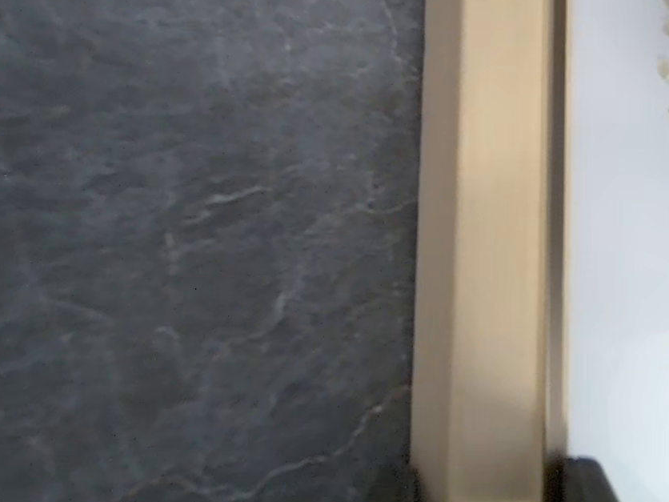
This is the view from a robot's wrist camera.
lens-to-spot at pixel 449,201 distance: 87 millimeters
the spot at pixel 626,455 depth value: 102 millimeters
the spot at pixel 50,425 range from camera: 95 millimeters
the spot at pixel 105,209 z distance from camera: 94 millimeters
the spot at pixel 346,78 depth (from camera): 96 millimeters
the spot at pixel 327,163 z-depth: 96 millimeters
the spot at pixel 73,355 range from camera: 95 millimeters
